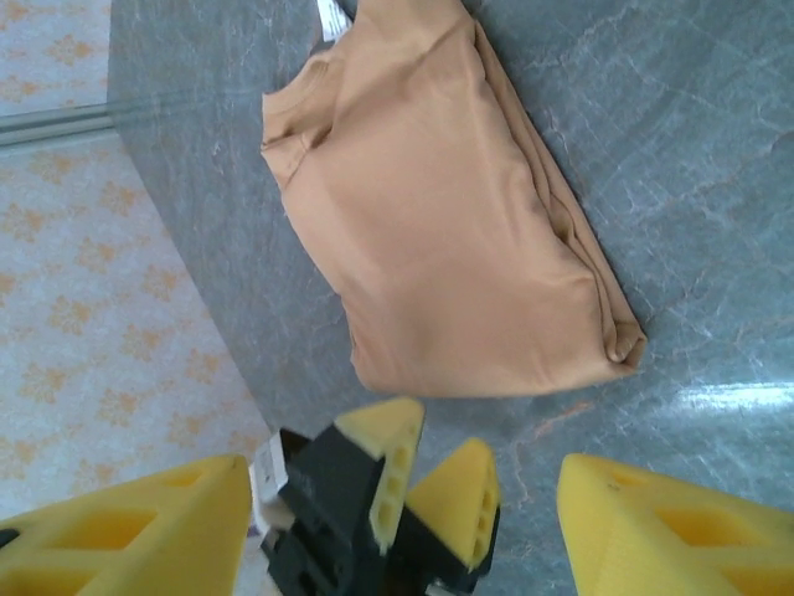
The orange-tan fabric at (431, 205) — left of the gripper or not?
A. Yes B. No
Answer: B
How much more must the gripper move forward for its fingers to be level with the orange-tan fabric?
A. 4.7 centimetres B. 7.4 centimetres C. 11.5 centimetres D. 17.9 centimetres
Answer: D
